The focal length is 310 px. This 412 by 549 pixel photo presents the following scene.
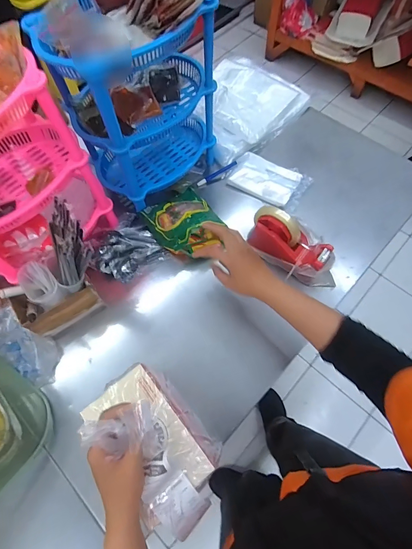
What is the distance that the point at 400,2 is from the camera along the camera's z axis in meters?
1.849

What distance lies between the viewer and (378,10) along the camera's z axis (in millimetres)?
1921

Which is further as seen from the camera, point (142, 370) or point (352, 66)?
point (352, 66)

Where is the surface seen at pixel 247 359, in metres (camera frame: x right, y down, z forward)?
(0.083, 0.169, 0.610)

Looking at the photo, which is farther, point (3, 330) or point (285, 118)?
point (285, 118)

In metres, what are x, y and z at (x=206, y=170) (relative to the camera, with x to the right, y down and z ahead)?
(0.002, -0.271, 0.800)

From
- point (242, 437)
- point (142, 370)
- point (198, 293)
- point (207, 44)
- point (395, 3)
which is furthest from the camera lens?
point (395, 3)

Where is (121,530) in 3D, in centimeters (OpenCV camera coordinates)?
(-9.4, 28.7, 34.4)

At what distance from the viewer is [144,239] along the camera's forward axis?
0.687 metres

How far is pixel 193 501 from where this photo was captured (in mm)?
397

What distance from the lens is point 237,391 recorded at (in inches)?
22.78

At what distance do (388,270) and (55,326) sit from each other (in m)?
1.504

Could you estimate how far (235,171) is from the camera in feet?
2.472

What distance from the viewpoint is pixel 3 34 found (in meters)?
0.431

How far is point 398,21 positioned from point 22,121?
7.832ft

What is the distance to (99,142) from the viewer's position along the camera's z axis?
0.565 metres

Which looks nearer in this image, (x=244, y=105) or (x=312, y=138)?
(x=244, y=105)

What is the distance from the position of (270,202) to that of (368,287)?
3.433ft

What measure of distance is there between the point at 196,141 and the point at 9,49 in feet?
1.367

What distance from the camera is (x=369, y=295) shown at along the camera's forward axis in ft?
4.965

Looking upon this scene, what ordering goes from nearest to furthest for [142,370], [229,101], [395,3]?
[142,370], [229,101], [395,3]

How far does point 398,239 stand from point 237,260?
1419 mm

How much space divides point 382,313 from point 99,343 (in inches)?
54.43
